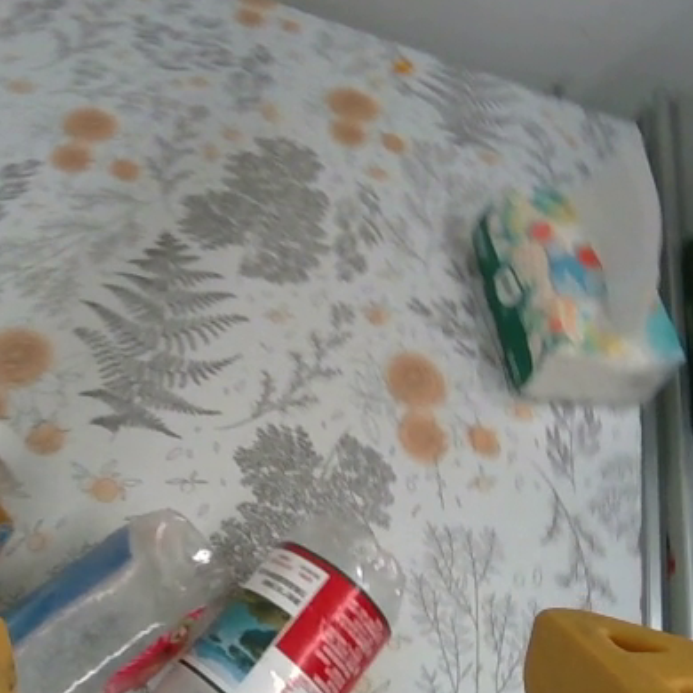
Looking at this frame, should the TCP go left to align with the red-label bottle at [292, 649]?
No

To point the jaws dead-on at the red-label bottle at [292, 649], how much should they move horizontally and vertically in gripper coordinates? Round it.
Right 1 cm and down 13 cm

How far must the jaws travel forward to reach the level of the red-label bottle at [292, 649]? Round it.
13 cm

